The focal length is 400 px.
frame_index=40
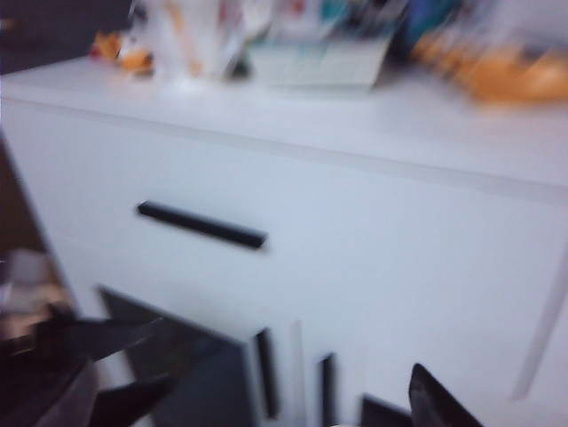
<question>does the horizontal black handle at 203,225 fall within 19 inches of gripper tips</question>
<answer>yes</answer>
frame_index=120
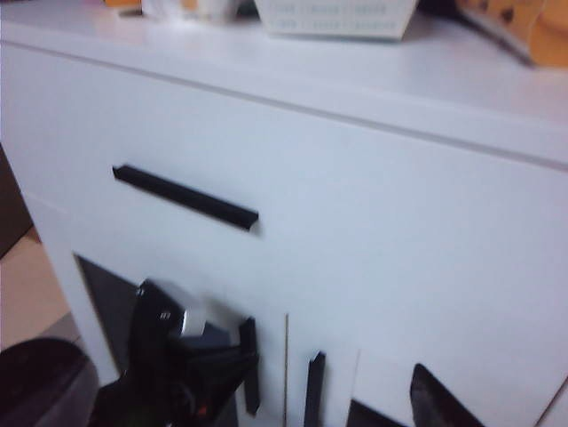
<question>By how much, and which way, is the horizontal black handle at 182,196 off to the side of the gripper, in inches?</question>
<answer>left 3.3 inches</answer>
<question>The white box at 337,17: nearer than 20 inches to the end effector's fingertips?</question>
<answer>yes</answer>
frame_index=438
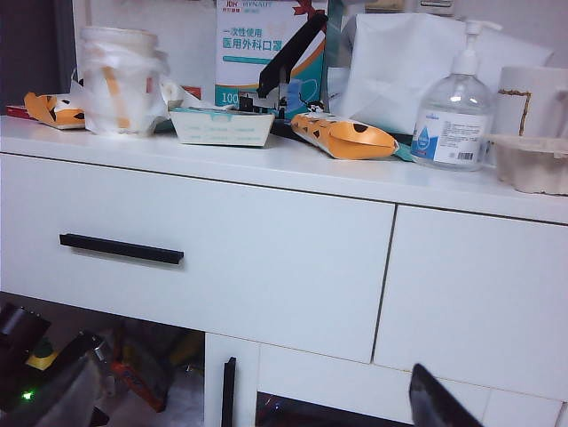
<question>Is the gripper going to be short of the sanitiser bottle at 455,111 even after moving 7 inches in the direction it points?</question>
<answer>yes</answer>
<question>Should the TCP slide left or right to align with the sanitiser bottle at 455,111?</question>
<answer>right</answer>
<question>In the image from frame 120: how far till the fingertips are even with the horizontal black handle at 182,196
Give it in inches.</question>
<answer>9.0 inches</answer>
